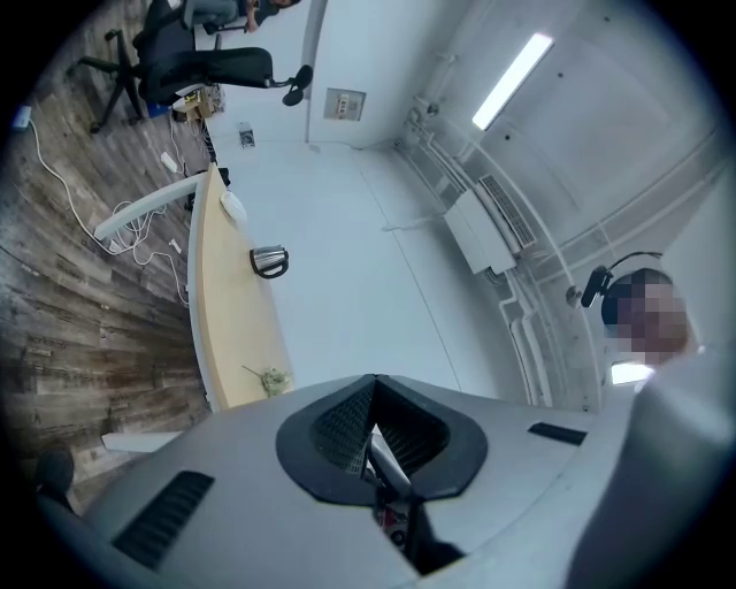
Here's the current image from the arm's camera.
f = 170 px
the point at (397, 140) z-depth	236.3 cm.
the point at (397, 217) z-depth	199.7 cm.
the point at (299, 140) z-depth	198.4 cm.
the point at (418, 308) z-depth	165.4 cm.
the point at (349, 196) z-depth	190.4 cm.
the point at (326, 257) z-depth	155.9 cm.
